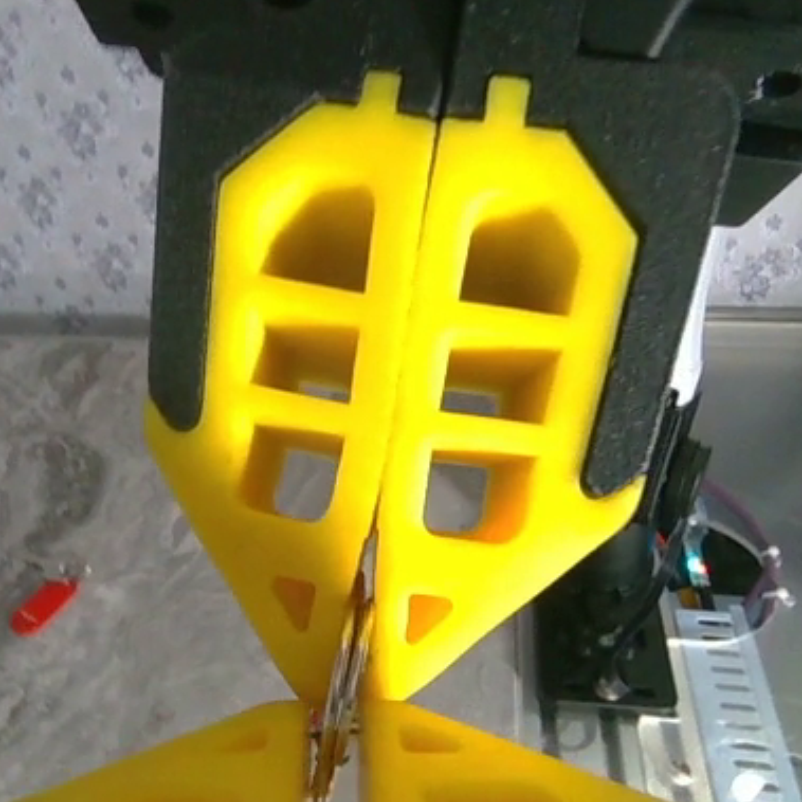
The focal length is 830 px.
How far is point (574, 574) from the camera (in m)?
0.47
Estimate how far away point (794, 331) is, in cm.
68.6
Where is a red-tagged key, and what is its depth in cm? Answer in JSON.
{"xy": [47, 602], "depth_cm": 50.9}
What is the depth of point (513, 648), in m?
0.46
